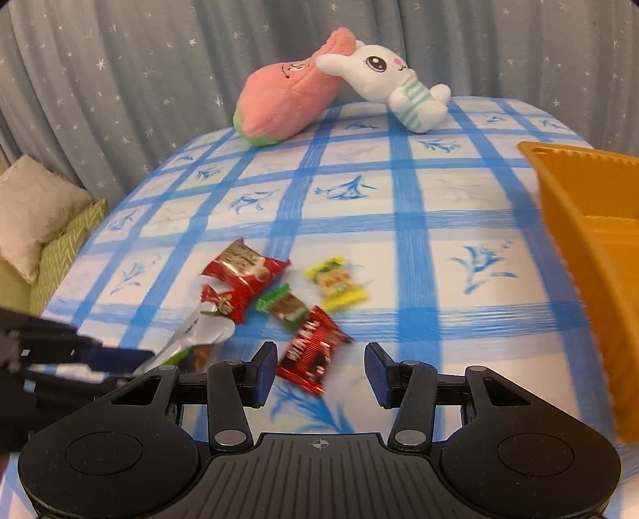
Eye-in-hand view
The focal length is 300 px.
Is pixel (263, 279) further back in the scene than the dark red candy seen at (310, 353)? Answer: Yes.
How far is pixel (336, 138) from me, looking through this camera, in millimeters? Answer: Roughly 447 mm.
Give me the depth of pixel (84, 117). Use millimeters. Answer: Roughly 719 mm.
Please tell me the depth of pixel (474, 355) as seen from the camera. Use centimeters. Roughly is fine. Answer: Roughly 16 cm.
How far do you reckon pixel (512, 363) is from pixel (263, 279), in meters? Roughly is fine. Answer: Roughly 0.18 m.
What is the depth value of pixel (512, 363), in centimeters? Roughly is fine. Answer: Roughly 15 cm.
